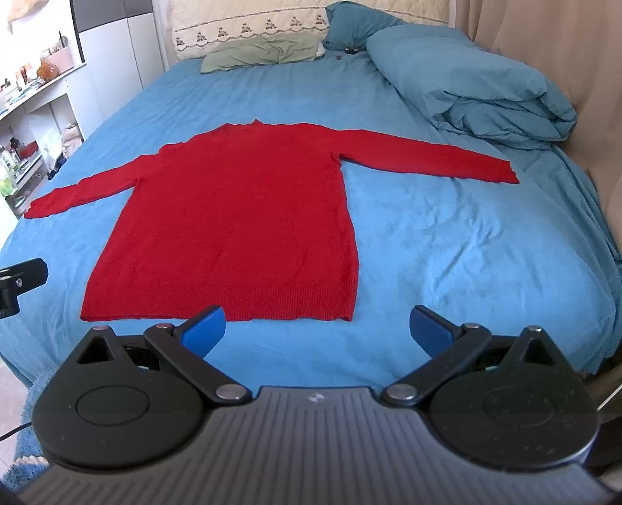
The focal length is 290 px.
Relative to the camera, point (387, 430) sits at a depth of 1.9 in.
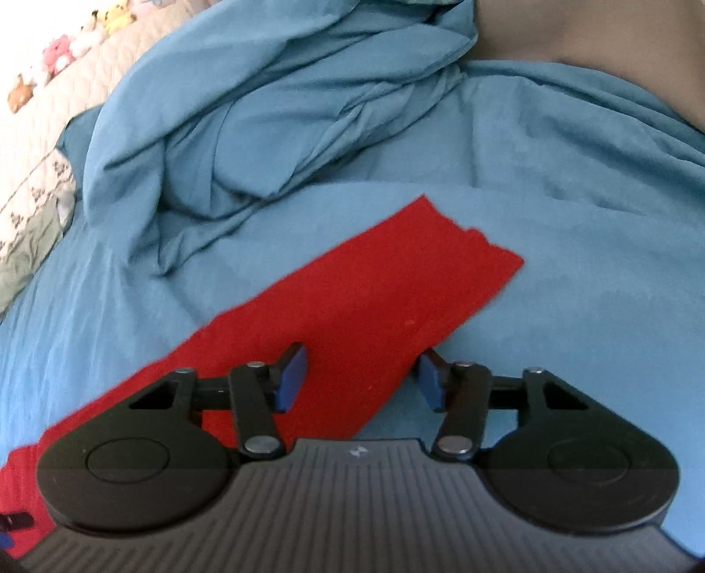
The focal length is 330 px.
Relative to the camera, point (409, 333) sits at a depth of 5.5 in.
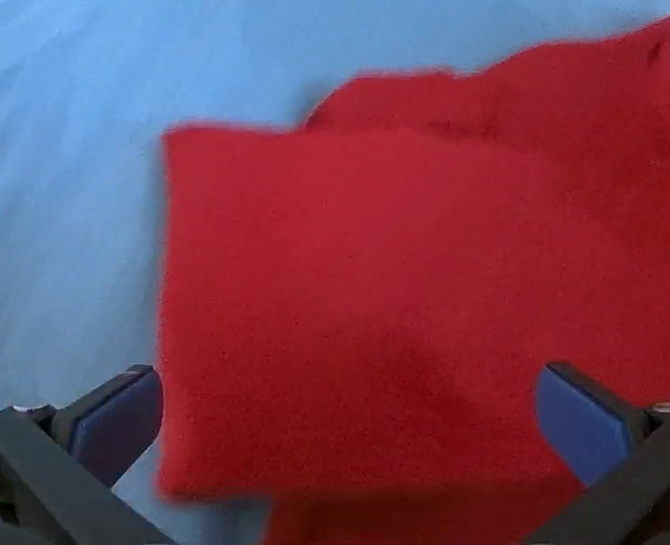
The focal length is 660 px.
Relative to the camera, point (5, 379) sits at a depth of 8.0 in.
